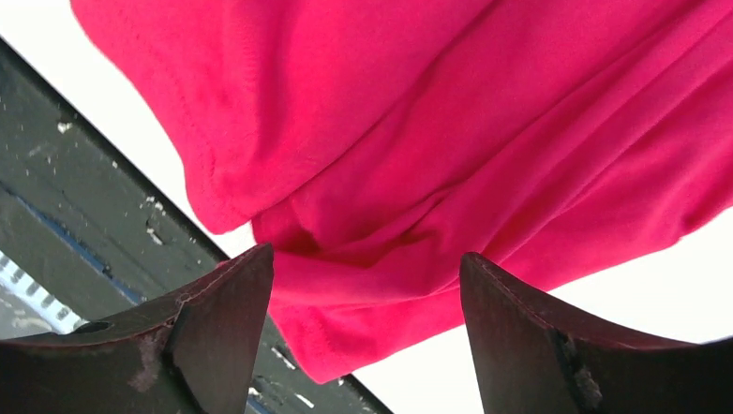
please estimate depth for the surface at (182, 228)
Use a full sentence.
The surface at (182, 228) is at a depth of 210 mm.
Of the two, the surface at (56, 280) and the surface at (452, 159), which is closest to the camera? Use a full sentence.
Between the surface at (56, 280) and the surface at (452, 159), the one closer to the camera is the surface at (452, 159).
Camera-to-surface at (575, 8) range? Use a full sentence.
The estimated depth of the surface at (575, 8) from the camera is 139 mm.
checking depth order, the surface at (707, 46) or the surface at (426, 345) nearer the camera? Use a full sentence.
Depth-wise, of the surface at (707, 46) and the surface at (426, 345), the nearer is the surface at (707, 46).
